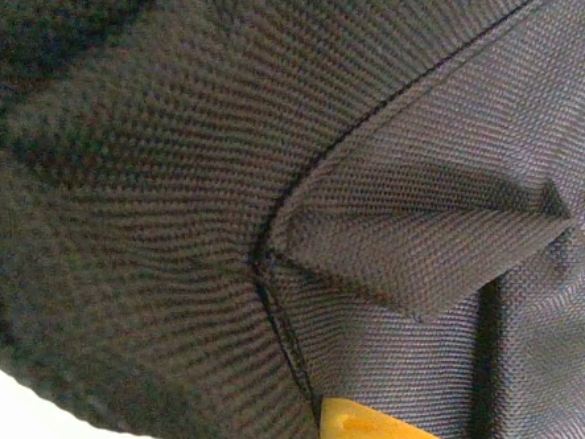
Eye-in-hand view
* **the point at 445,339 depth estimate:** 12.7 centimetres
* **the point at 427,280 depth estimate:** 10.7 centimetres
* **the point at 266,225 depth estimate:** 9.2 centimetres
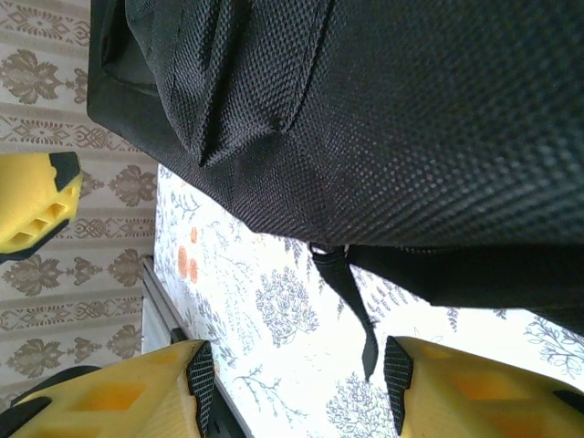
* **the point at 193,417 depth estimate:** 7.8 centimetres
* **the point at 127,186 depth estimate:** 57.1 centimetres
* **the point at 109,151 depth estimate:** 54.5 centimetres
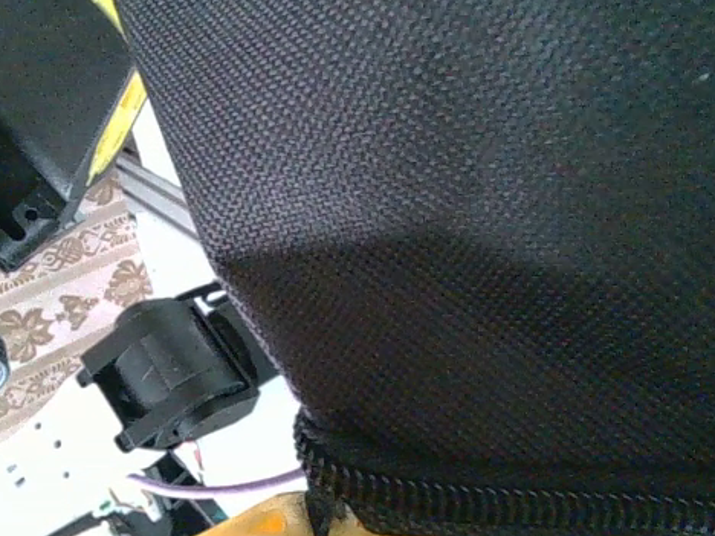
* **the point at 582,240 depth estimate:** 6.1 centimetres
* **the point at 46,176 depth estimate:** 12.7 centimetres
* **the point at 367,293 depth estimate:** 6.8 centimetres
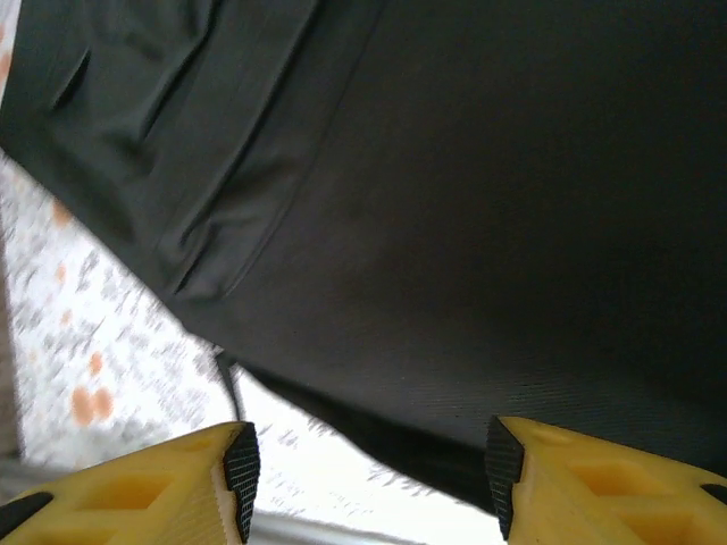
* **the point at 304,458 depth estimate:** 29.6 centimetres
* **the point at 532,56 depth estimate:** 13.0 centimetres
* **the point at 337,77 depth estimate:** 16.1 centimetres
